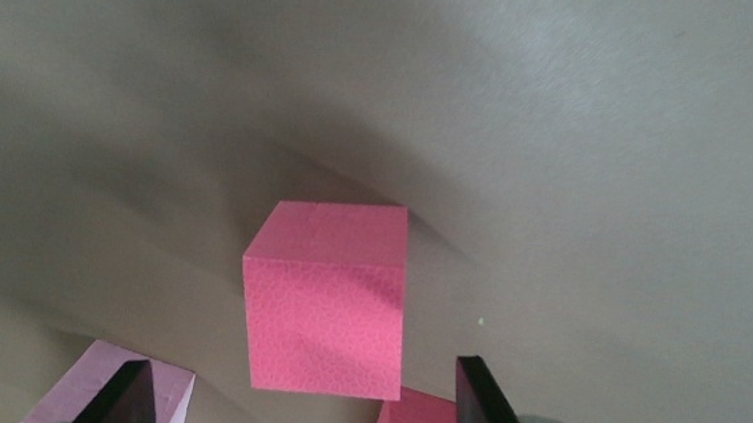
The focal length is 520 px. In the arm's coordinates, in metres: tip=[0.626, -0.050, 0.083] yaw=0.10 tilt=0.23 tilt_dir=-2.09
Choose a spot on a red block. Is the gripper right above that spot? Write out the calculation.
Red block: at (323, 266)
Spot straight below the gripper: (320, 311)
Gap right in the image ~ 0.002 m
Gap up in the image ~ 0.019 m
Image right, in the arm's axes = (cos(yaw), sin(yaw)) = (cos(0.10), sin(0.10)) = (0.995, 0.100)
Image up, in the arm's axes = (-sin(yaw), cos(yaw)) = (-0.100, 0.995)
Move = gap right * image right + gap up * image up = 0.002 * (0.995, 0.100) + 0.019 * (-0.100, 0.995) = (0.000, 0.019) m
Goal = tip + move = (0.626, -0.050) + (0.000, 0.019) = (0.626, -0.031) m
Distance to move = sqrt(0.000**2 + 0.019**2) = 0.019 m
Lined up (within 0.02 m)? 0.019 < 0.02, so yes
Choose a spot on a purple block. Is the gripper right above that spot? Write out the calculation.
Purple block: at (68, 397)
Spot straight below the gripper: (320, 311)
Gap right in the image ~ -0.126 m
Gap up in the image ~ -0.067 m
Image right, in the arm's axes = (cos(yaw), sin(yaw)) = (cos(0.10), sin(0.10)) = (0.995, 0.100)
Image up, in the arm's axes = (-sin(yaw), cos(yaw)) = (-0.100, 0.995)
Move = gap right * image right + gap up * image up = -0.126 * (0.995, 0.100) + (-0.067) * (-0.100, 0.995) = (-0.119, -0.079) m
Goal = tip + move = (0.626, -0.050) + (-0.119, -0.079) = (0.507, -0.129) m
Distance to move = sqrt((-0.119)**2 + (-0.079)**2) = 0.143 m
Lined up (within 0.02 m)? 0.143 >= 0.02, so no
